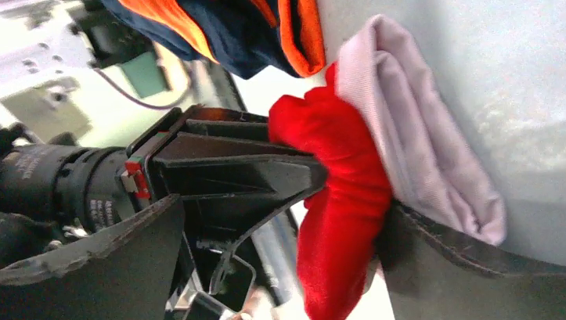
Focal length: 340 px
Find the distance between the point at (301, 180) and the point at (249, 179). (in m) Just the number.
0.025
How far does the camera sit from the point at (430, 228) in m? Just the number.
0.100
Distance of the point at (98, 23) from the lens in m? Just the number.
0.405
closest to cam between the point at (41, 195) and the point at (474, 84)?
point at (474, 84)
What's the camera's distance to the point at (207, 2) in m? Just the number.
0.183
how far away is the point at (249, 179) from the camera in this shot
(in m) Just the number.
0.153
Distance of the point at (301, 180) from the lens in m? Just the number.
0.143
how far is it the point at (430, 228) to the point at (41, 195)
(in m) Just the number.
0.202
